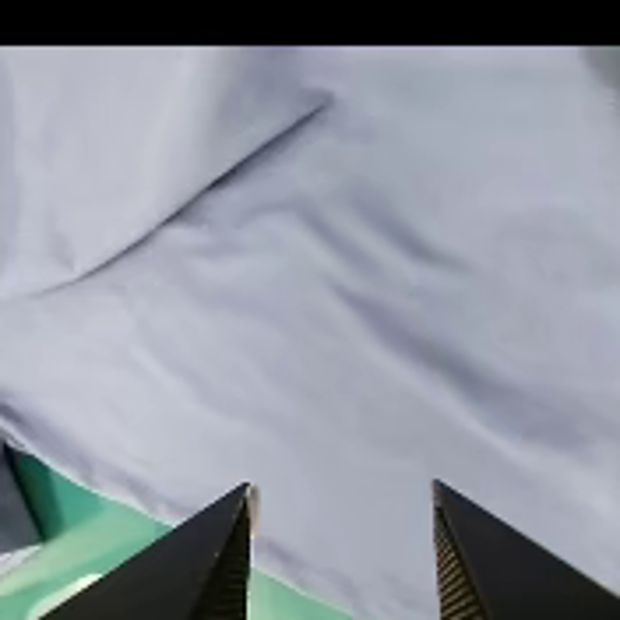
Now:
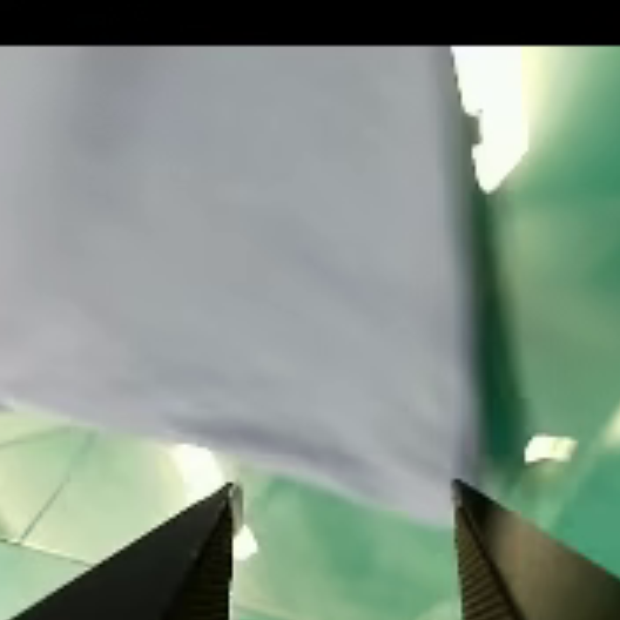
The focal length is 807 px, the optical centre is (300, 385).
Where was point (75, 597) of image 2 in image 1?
on the gripper
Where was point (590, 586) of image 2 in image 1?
on the gripper
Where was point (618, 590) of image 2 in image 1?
on the gripper
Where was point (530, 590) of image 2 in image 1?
on the gripper
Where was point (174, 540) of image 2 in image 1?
on the gripper
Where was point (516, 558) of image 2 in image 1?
on the gripper
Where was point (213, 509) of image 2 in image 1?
on the gripper
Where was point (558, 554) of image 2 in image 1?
on the gripper
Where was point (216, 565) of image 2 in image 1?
on the gripper
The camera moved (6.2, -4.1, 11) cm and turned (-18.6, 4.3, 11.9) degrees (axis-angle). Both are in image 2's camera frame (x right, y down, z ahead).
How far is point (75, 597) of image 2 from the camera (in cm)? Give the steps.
Same point in image 1: it moves with the camera, so can't triangulate
Depth by eye ~ 11.3 cm
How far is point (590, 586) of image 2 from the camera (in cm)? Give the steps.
Same point in image 1: it moves with the camera, so can't triangulate
Depth by eye ~ 12.0 cm
